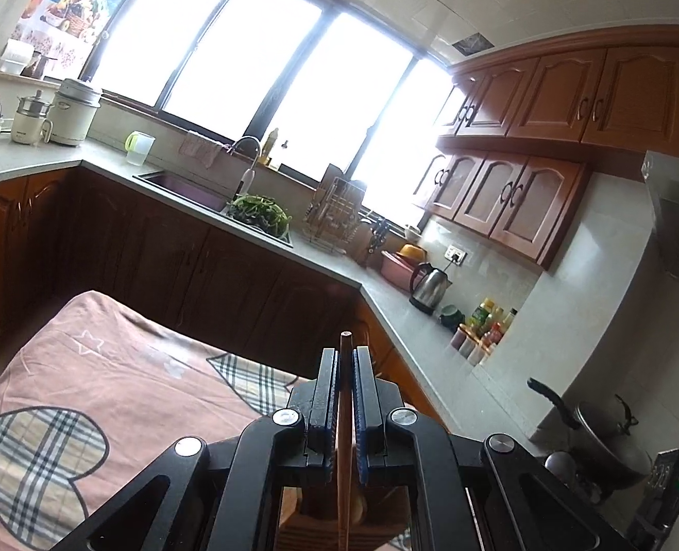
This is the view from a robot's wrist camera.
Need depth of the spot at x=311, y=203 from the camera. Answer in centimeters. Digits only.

168.9

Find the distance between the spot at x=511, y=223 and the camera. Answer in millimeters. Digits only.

1143

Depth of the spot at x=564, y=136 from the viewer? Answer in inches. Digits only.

32.9

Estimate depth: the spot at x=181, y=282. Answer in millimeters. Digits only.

1294

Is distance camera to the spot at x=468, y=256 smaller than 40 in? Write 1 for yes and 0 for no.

0

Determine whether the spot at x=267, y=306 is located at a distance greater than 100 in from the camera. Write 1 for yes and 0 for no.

0

